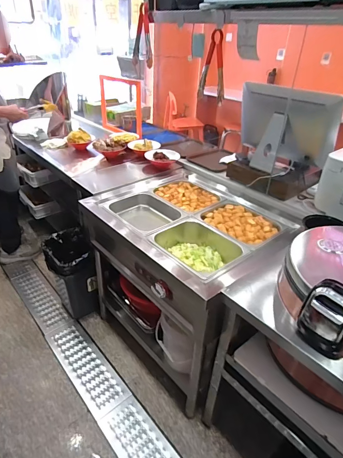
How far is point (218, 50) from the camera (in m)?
1.087
